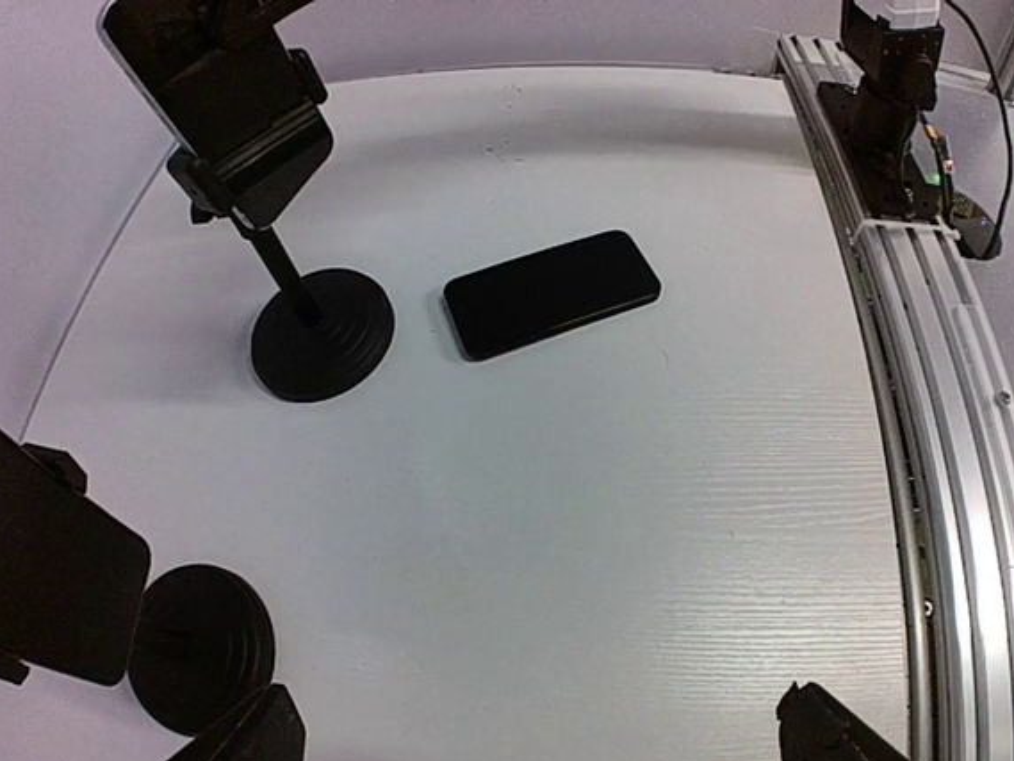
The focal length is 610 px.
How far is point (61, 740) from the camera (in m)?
0.30
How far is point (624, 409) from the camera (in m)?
0.38
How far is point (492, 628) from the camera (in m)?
0.33
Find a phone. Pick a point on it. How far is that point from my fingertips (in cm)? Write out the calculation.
Where the fingertips would meet: at (536, 731), depth ≈ 9.3 cm
Phone: at (505, 307), depth ≈ 41.9 cm
Forward = object depth − fingertip depth = 41.9 − 9.3 = 32.6 cm
Right of the fingertips ≈ -2.2 cm
Down from the fingertips ≈ -13.0 cm
Straight-line distance = √(forward² + right² + down²) = √(32.6² + (-2.2)² + (-13.0)²) = 35.2 cm
